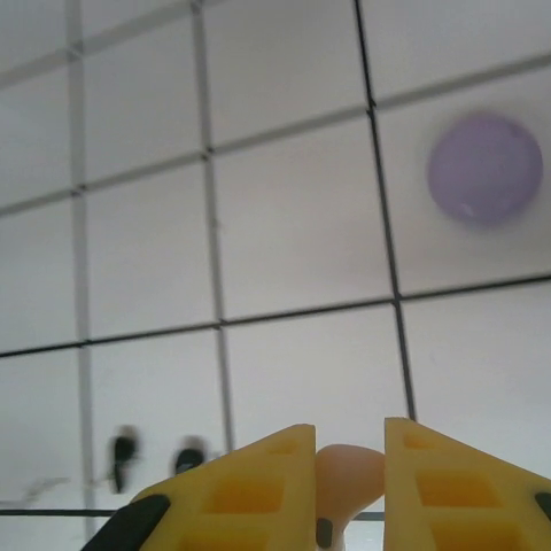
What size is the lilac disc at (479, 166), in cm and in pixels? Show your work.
True size ≈ 4.9 cm
Edge pixels: (431, 155), (540, 182)
Apparent size = sqrt((540 - 431)^2 + (182 - 155)^2) = 112 px
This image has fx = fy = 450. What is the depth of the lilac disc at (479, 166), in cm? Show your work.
Depth = focal length * true size / apparent size = 450 * 4.9 / 112 = 19.7 cm
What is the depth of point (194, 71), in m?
0.27
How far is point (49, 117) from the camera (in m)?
0.31
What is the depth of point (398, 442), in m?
0.08
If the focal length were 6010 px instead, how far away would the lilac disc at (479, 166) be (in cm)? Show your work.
Depth = focal length * true size / apparent size = 6010 * 4.9 / 112 = 262.9 cm
